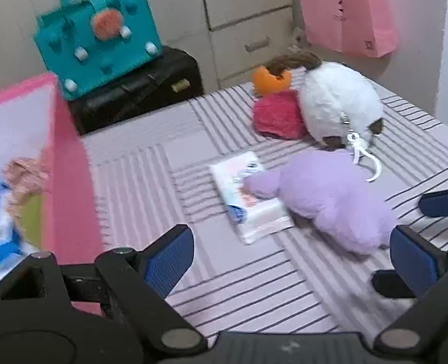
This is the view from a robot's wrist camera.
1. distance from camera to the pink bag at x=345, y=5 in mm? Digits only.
911
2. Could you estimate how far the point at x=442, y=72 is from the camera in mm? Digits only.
798
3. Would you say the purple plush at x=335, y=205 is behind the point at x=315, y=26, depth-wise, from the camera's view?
no
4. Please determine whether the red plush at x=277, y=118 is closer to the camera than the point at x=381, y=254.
no
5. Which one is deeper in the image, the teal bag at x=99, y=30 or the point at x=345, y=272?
teal bag at x=99, y=30
